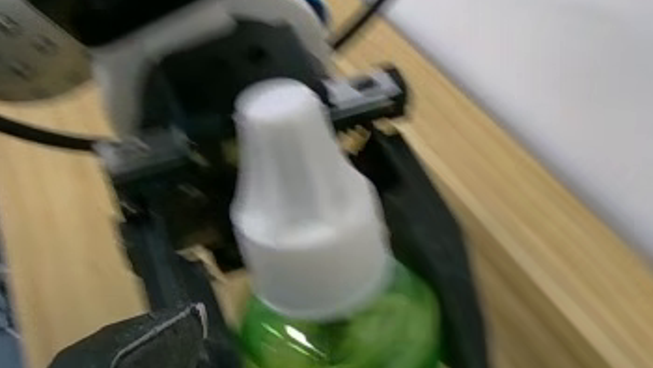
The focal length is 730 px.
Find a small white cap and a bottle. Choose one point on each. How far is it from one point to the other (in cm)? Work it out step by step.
Small white cap: at (306, 215), depth ≈ 12.9 cm
Bottle: at (340, 337), depth ≈ 14.0 cm
Offset in the image plane ≈ 2.3 cm
Depth offset = 14.0 - 12.9 = 1.1 cm
Distance = √(offset in the image plane² + depth offset²) = √(2.3² + 1.1²) = 2.5 cm
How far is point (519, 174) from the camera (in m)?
0.382
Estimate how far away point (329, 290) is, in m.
0.135
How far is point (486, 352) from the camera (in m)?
0.156
